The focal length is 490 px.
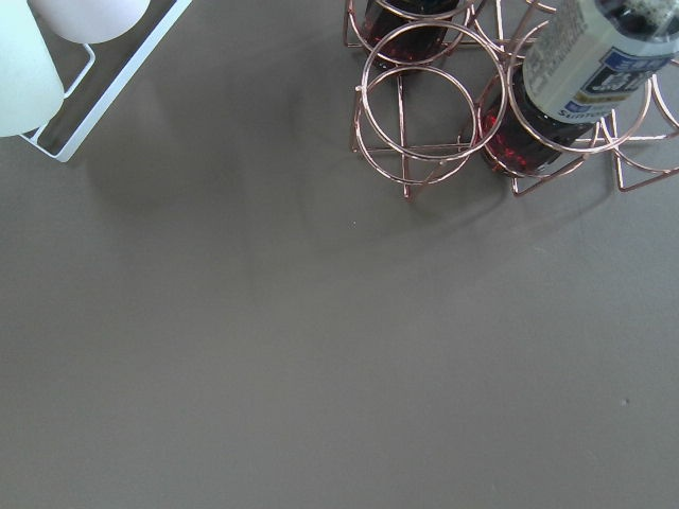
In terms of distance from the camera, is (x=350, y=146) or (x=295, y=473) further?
(x=350, y=146)

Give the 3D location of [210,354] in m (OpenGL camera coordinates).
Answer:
(-0.100, -0.075, -0.382)

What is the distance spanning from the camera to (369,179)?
39.9cm

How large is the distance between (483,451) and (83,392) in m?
0.310

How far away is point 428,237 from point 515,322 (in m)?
0.096

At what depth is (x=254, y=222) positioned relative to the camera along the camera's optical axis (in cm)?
39.4

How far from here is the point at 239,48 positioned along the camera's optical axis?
408 mm

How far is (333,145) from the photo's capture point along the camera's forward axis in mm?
401

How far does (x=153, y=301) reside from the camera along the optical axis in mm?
385

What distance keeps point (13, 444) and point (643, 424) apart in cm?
48.5

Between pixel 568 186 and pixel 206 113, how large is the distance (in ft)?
0.986

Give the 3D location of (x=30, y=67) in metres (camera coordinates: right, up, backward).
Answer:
(-0.181, 0.111, -0.286)

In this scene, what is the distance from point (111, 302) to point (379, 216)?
220 millimetres

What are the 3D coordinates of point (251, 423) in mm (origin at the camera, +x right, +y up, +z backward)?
(-67, -127, -378)

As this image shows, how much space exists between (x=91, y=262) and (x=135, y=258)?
34 millimetres

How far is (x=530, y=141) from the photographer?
327mm

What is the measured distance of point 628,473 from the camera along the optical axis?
38.0cm

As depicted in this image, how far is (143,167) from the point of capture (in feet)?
1.299

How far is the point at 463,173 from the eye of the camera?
0.401 meters
